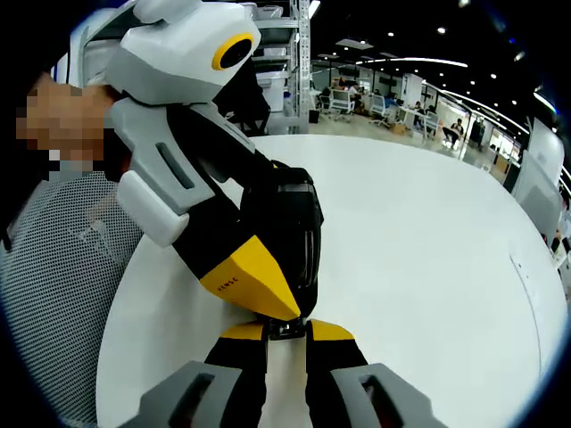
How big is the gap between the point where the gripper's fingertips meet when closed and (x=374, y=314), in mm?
64

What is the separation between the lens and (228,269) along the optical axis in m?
0.067

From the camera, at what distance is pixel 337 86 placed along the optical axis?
3.656 metres

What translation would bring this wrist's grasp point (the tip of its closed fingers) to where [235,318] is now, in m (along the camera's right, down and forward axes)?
(-0.045, 0.009, 0.003)

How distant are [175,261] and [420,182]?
40.3cm

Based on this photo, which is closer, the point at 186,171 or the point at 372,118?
the point at 186,171

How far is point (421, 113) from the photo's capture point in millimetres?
3074

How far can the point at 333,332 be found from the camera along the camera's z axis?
86 millimetres

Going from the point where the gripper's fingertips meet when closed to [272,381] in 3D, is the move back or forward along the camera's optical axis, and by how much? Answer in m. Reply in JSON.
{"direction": "back", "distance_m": 0.033}

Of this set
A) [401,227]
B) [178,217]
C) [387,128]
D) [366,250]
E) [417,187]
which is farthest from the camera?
[387,128]

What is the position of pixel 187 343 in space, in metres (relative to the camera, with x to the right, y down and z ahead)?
(-0.076, 0.088, 0.106)

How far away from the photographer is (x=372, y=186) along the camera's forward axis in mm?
259

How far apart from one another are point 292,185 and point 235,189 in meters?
0.185

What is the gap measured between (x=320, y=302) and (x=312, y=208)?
0.265 ft

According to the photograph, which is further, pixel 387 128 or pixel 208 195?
pixel 387 128

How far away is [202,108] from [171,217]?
97 millimetres

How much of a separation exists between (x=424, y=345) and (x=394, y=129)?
444.7 centimetres

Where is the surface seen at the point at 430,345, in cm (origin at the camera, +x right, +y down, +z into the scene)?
(11.6, 9.8, 9.8)

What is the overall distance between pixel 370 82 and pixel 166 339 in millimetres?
6017

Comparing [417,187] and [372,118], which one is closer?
[417,187]

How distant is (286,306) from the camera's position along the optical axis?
81 mm

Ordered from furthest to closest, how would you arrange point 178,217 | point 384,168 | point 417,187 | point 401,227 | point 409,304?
point 384,168 > point 417,187 > point 401,227 > point 409,304 > point 178,217

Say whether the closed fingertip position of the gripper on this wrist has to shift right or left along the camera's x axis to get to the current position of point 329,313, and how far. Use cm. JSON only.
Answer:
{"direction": "right", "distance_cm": 2.7}

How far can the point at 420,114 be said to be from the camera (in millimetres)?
3039

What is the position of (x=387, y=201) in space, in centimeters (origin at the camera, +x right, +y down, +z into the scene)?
(13.7, -3.5, 23.5)

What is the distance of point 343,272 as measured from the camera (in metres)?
0.156

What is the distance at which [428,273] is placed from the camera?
0.491ft
